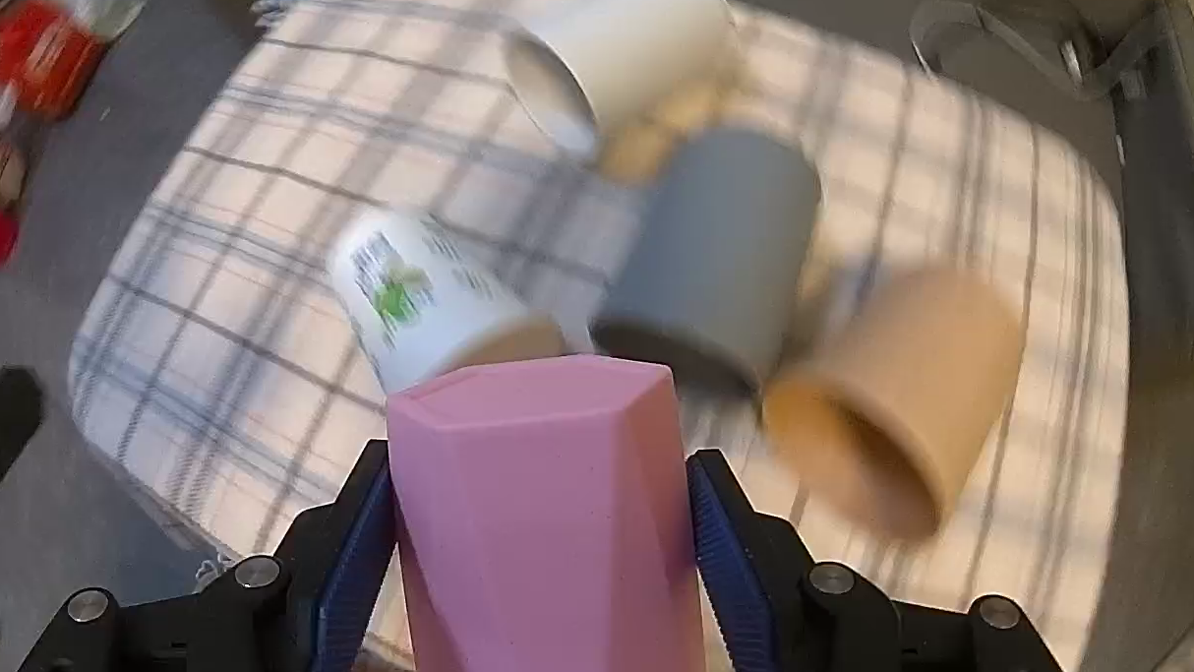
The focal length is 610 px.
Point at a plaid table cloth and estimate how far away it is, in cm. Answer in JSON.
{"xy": [220, 374], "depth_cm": 26.9}
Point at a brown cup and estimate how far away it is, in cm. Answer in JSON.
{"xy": [887, 418], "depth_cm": 16.1}
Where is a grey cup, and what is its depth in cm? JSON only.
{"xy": [701, 298], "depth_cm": 19.9}
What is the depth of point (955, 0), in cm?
60.9
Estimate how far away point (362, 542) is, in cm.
8.7
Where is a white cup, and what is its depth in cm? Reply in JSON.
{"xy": [597, 58], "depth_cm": 24.7}
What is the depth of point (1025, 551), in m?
0.208
